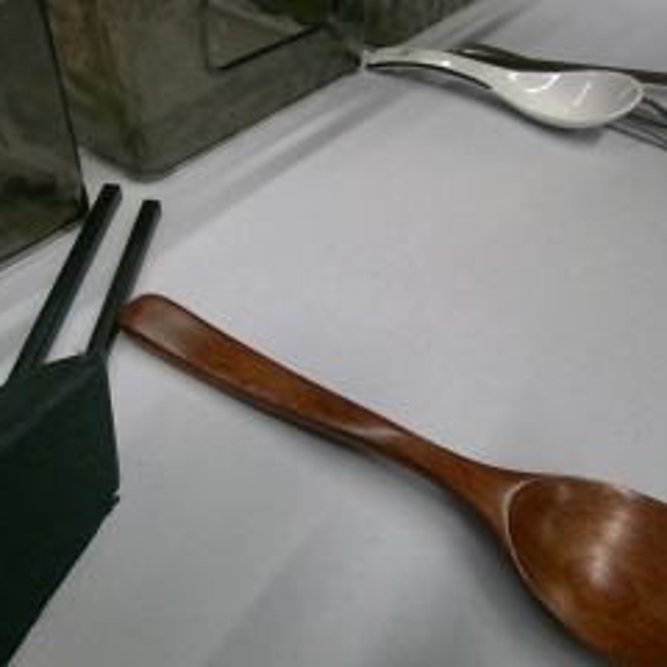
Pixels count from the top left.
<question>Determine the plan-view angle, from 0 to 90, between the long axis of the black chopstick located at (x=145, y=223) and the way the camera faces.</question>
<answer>approximately 4°</answer>
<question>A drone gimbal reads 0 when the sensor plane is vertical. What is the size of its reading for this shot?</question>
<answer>approximately 47°</answer>
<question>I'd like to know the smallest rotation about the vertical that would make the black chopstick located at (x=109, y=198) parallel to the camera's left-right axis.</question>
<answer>approximately 87°</answer>
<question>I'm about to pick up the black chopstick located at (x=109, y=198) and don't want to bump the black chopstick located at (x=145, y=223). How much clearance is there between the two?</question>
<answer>approximately 0.9 centimetres</answer>
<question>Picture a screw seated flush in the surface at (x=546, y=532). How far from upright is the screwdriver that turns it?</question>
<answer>approximately 14°</answer>
